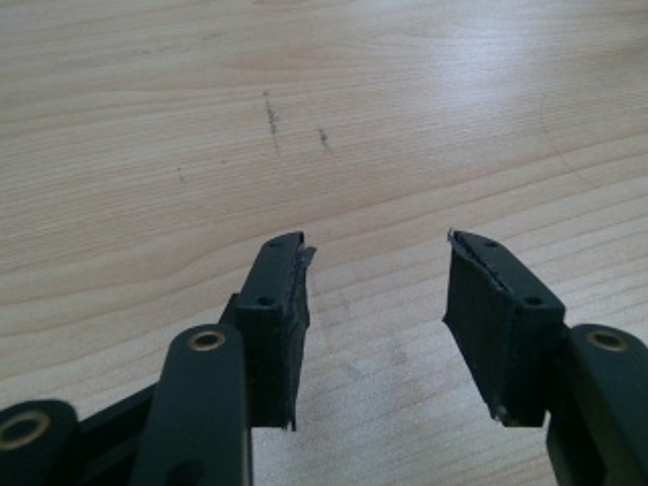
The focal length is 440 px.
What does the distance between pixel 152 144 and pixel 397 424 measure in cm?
15.5

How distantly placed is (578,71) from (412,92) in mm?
85

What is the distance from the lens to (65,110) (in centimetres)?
21.2

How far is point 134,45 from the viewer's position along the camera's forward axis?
0.237m

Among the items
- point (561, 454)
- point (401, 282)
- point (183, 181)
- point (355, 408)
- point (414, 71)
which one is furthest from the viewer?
point (414, 71)

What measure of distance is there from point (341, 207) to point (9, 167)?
14.8 cm

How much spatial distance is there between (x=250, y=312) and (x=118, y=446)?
0.090ft

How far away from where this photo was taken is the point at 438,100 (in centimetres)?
20.7

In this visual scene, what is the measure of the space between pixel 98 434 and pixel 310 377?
0.275ft

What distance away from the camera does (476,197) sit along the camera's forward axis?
17.6 centimetres

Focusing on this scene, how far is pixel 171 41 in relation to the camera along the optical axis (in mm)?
237

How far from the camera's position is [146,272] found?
0.164m

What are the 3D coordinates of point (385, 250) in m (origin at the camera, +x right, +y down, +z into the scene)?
(0.023, 0.003, 0.165)

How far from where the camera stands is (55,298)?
0.160 metres

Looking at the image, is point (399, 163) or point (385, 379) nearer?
point (385, 379)

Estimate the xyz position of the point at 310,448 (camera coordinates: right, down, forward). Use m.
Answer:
(-0.004, 0.061, 0.130)

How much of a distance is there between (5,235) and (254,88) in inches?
4.90

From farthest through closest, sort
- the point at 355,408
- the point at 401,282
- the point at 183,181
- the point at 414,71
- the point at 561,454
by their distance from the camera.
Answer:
1. the point at 414,71
2. the point at 183,181
3. the point at 401,282
4. the point at 355,408
5. the point at 561,454

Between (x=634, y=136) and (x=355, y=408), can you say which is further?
(x=634, y=136)

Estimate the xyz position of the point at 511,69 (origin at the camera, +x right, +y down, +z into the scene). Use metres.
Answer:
(0.094, -0.087, 0.217)

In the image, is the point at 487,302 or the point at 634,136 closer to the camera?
the point at 487,302

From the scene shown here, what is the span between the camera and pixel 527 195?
0.176m

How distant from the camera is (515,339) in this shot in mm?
75
